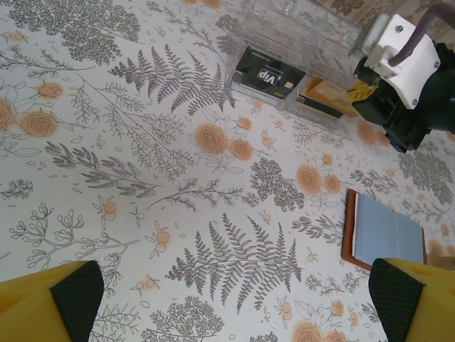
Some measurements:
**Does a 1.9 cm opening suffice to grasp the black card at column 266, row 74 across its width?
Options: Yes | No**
No

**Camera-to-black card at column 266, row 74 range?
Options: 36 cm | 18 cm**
36 cm

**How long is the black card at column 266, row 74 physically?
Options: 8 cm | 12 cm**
8 cm

